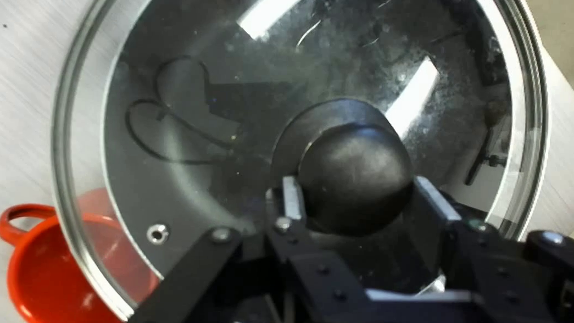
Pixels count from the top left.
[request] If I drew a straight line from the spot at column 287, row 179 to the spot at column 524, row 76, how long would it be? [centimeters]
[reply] About 14.5 cm
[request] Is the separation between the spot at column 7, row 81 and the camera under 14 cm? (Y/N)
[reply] N
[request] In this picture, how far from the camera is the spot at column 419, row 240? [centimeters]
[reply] About 15.6 cm
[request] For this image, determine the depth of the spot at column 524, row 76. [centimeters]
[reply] About 21.4 cm
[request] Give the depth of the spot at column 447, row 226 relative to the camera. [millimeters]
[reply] About 132 mm
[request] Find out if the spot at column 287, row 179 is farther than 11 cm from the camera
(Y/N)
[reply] Y
